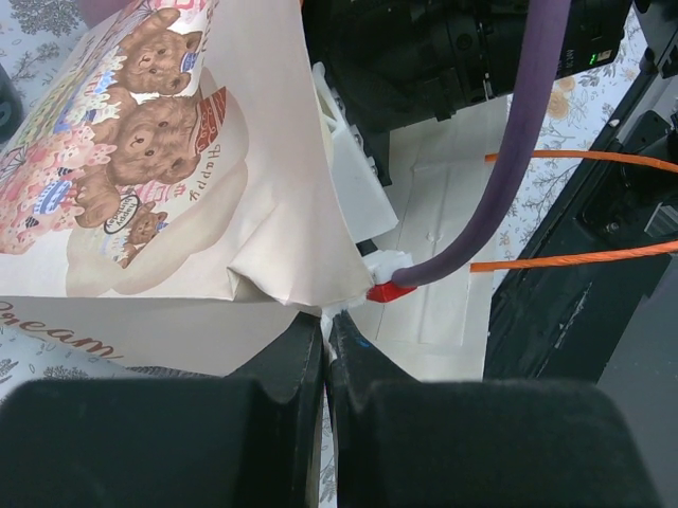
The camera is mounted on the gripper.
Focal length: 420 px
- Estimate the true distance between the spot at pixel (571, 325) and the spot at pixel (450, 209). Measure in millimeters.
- ~284 mm
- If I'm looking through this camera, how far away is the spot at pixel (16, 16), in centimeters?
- ~37.3 cm
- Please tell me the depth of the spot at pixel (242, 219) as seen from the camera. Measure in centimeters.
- ~14.4 cm
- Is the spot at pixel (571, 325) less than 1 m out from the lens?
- Yes
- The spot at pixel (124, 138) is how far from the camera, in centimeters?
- ~19.2 cm
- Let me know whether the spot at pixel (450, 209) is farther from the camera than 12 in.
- No
